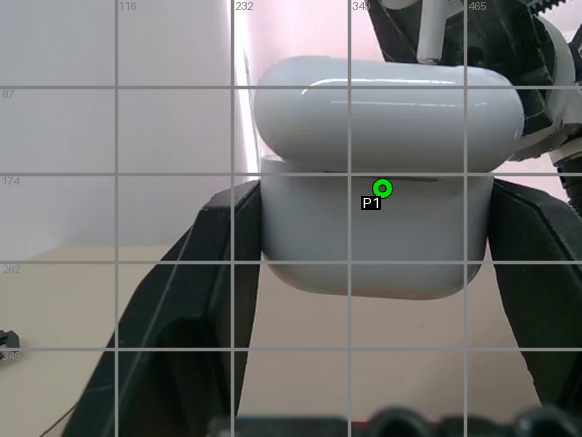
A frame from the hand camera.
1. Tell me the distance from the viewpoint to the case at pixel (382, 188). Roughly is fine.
0.09m.
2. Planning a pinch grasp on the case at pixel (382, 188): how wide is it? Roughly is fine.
0.05m.
